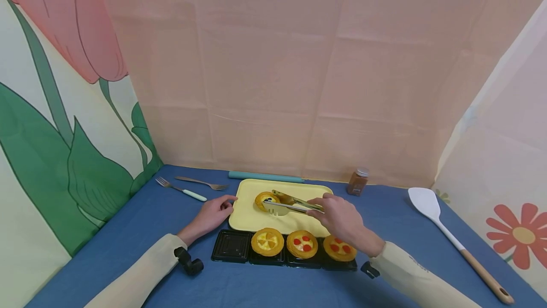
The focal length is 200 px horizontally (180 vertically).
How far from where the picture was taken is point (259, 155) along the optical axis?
0.704 metres

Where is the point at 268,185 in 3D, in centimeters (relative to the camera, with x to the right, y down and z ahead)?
(-2.9, 11.7, 68.5)

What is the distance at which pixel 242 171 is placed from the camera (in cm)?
72.5

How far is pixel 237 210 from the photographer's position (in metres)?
0.570

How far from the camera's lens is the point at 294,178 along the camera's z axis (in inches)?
28.84

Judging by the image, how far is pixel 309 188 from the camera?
0.690 m

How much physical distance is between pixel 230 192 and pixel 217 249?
20.2 centimetres

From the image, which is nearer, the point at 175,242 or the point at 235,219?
the point at 175,242

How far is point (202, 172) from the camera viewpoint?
72.2cm

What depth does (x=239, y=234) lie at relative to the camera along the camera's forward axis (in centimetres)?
50.4

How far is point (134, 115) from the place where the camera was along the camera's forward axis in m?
0.580

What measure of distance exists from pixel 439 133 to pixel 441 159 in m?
0.162

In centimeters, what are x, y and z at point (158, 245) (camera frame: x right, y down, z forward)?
(-22.9, 19.7, 39.2)

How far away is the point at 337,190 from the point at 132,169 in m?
0.642

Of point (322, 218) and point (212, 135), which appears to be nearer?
point (322, 218)

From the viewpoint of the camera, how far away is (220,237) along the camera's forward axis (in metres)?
0.490

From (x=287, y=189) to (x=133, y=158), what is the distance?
0.459 meters

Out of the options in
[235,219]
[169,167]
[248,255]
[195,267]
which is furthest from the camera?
[169,167]

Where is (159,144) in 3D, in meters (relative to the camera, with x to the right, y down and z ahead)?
(-0.389, -0.034, 0.669)

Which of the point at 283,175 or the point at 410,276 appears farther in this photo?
the point at 283,175

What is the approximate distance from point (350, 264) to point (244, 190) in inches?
14.12

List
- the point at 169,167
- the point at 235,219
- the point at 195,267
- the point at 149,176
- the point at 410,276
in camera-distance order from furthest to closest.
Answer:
the point at 169,167, the point at 149,176, the point at 235,219, the point at 195,267, the point at 410,276

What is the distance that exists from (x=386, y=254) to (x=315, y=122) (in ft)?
1.371
